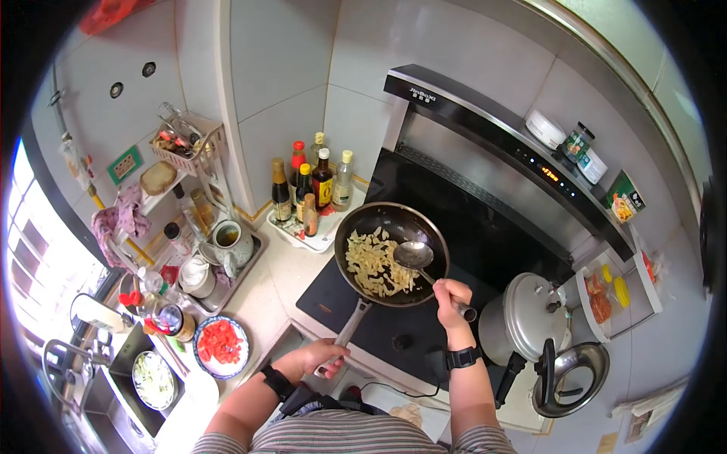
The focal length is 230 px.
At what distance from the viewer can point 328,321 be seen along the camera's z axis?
24.98 inches

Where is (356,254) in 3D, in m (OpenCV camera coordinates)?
(-0.021, 0.056, 0.679)

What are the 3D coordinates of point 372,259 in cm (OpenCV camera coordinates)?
(2.8, 7.5, 69.1)

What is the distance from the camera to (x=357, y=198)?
2.972 ft

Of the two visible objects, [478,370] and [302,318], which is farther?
[302,318]

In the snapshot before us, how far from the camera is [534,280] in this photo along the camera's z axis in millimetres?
519

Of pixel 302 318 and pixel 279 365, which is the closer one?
pixel 279 365

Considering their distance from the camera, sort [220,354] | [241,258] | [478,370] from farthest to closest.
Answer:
[241,258]
[220,354]
[478,370]

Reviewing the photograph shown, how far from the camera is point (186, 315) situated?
1.586 feet

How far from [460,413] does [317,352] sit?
0.290 metres

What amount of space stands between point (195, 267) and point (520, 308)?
0.894 m

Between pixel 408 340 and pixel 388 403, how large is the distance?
859 millimetres

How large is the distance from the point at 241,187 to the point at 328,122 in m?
0.412

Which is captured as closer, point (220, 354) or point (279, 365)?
point (279, 365)

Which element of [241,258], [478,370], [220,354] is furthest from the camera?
[241,258]

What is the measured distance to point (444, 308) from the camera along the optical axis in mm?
349

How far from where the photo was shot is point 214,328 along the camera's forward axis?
52.5 centimetres

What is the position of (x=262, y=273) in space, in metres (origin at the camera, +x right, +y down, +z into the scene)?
(-0.315, 0.121, 0.677)

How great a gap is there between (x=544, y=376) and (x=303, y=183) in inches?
34.66

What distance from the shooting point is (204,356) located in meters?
0.464

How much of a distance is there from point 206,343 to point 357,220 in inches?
23.07

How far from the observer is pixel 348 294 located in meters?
0.693

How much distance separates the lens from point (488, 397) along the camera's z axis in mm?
304
